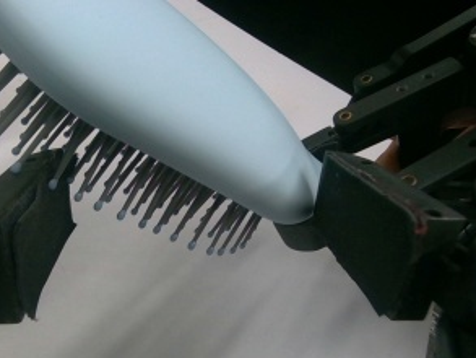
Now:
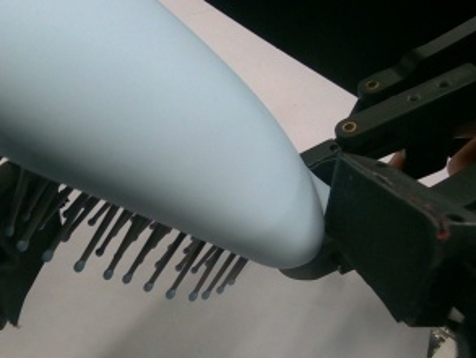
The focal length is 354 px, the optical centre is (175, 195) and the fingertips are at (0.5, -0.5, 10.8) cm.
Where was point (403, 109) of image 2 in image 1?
[393, 99]
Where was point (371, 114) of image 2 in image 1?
[364, 104]
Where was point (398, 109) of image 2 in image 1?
[388, 99]
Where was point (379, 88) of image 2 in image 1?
[372, 82]
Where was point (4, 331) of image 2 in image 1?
[22, 324]
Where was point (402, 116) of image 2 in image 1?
[391, 105]
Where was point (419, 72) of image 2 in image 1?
[407, 66]
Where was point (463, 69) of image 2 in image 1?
[445, 62]
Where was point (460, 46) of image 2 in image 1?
[443, 42]
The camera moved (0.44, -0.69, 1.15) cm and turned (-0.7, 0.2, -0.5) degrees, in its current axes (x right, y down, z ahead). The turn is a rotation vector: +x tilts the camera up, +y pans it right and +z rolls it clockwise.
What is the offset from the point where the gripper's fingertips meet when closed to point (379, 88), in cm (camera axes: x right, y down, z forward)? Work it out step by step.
In image 1: (372, 82)
Lens distortion: small
With the camera's turn undone = (372, 82) rotated by (0.7, -0.2, 0.5) degrees = (372, 79)
Shift in y = 79 - 88 = -9 px, too small to triangulate
Depth by eye ~ 13.5 cm
Right of the camera = (x - centre x) * depth / focal length = (379 - 175) * 13.5 / 354 = 7.8 cm
Down from the camera = (y - centre y) * depth / focal length = (88 - 195) * 13.5 / 354 = -4.1 cm
Offset = (right, down, depth) - fingertips = (7.8, -4.1, 13.5) - (0.5, -0.5, 10.8) = (7.3, -3.6, 2.7) cm
Between the fingers? no
